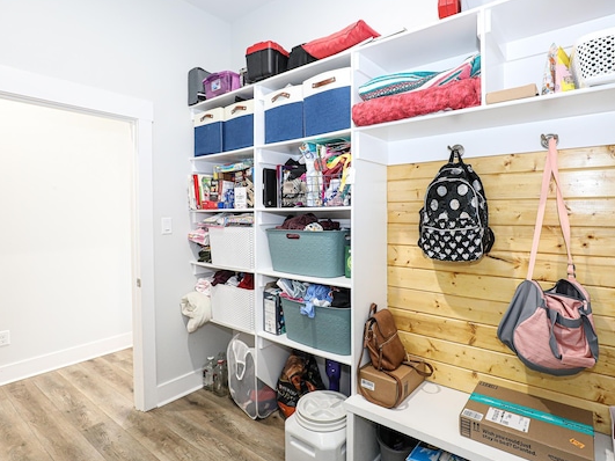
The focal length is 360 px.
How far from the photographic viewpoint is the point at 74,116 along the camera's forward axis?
3404 mm

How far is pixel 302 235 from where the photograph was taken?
1995 mm

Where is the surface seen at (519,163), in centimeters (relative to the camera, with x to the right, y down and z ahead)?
(95, -30, 157)

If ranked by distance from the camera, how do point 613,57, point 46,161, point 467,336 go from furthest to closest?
point 46,161 > point 467,336 > point 613,57

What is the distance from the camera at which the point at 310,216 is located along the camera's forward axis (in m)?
2.17

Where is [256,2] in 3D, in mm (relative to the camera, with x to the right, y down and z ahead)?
(-361, -1634, 2599)

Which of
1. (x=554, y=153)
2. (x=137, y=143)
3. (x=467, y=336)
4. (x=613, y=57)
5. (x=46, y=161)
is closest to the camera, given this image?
(x=613, y=57)

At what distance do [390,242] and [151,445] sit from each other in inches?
69.8

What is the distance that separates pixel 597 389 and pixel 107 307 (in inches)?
151

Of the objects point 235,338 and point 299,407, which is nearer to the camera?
point 299,407

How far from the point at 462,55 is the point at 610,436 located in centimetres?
176

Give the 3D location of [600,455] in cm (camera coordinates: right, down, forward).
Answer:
(107, 82, 128)

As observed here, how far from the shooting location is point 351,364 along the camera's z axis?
5.96 ft

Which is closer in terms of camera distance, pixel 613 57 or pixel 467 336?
pixel 613 57

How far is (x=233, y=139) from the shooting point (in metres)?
2.39

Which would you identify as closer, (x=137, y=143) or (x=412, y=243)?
(x=412, y=243)

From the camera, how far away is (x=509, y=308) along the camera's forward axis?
54.6 inches

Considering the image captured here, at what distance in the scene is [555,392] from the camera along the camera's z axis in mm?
1521

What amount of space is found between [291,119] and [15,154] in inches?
97.8

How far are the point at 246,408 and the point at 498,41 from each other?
2.45 metres

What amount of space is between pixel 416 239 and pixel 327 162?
2.08ft

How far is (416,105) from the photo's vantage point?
4.96 ft

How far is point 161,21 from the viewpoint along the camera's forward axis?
98.1 inches
